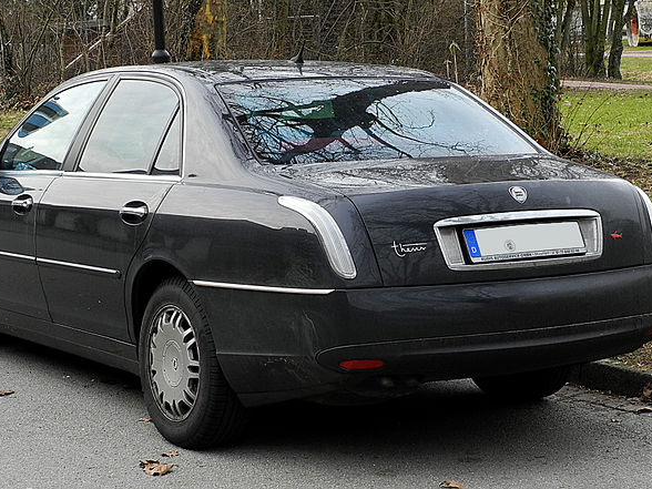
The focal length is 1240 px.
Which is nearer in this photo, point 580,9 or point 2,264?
point 2,264

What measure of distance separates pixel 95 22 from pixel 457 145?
21806mm

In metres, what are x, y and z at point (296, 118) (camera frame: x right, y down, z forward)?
(-0.13, -0.55, 5.41)

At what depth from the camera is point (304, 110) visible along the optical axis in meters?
5.47

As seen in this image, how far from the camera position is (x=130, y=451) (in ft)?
17.2

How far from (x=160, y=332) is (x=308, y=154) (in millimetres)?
997

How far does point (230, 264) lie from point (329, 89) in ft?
4.10

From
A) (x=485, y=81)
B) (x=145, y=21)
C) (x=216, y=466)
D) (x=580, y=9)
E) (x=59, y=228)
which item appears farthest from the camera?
(x=580, y=9)

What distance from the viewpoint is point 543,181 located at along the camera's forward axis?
4.88m

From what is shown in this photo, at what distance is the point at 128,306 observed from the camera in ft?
18.0

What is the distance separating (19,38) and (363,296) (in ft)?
72.0

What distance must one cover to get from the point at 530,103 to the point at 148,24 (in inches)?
414

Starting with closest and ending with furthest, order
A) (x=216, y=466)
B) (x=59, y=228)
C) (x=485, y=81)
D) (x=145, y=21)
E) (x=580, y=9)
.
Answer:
(x=216, y=466), (x=59, y=228), (x=485, y=81), (x=145, y=21), (x=580, y=9)

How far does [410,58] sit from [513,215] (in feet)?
69.8

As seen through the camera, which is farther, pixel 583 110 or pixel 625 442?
pixel 583 110

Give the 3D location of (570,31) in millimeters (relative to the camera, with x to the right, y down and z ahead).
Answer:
(9024, -7863, 46198)

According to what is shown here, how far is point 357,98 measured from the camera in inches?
223

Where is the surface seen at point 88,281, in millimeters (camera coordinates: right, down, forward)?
(-1110, 171, 5767)

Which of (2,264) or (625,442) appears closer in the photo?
(625,442)

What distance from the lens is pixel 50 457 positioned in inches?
204

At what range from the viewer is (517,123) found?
12.7m

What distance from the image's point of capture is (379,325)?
4450mm

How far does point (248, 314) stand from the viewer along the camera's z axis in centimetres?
475
